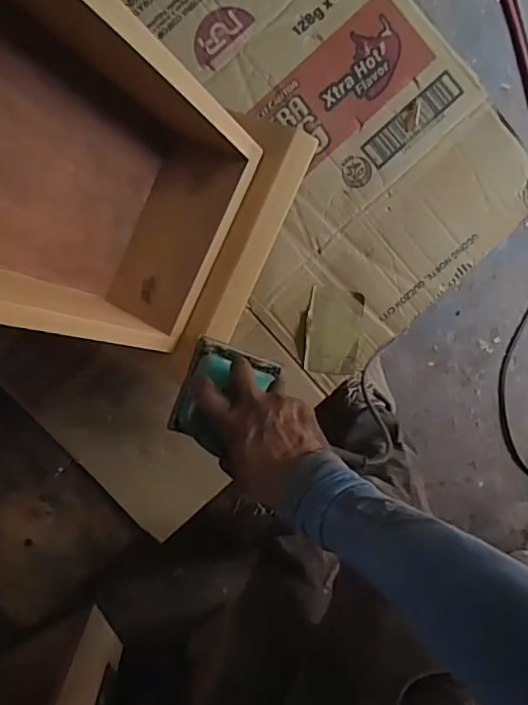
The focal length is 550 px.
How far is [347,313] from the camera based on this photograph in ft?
2.426

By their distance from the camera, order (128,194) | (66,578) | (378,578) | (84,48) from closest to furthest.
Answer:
(378,578) < (84,48) < (128,194) < (66,578)

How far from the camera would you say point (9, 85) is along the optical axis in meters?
0.480

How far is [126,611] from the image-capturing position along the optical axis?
123.4 centimetres

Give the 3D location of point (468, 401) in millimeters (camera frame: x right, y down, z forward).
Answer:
(464, 111, 1238)

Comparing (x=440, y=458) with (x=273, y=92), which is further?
(x=440, y=458)

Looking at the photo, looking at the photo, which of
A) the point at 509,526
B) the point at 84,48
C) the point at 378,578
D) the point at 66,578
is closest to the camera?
the point at 378,578

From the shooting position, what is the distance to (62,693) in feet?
3.207

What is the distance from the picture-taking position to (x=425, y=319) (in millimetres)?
1210

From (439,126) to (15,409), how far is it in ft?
2.242

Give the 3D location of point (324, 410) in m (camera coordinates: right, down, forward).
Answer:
(0.115, 0.110, 1.040)

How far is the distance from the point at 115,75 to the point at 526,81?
3.232 feet

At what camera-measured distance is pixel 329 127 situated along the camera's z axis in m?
0.718

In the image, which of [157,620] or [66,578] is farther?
[157,620]

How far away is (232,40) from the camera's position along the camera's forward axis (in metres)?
0.704

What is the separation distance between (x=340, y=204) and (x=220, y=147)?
0.657 ft

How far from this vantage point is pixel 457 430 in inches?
49.14

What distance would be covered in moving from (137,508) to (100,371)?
199 millimetres

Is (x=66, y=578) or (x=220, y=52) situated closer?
(x=220, y=52)

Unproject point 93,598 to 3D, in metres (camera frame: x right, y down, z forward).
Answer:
(-0.379, 0.546, 1.213)

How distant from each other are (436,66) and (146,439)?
2.072 feet

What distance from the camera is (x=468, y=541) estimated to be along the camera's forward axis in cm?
36.2

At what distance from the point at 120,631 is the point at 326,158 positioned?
109.1cm
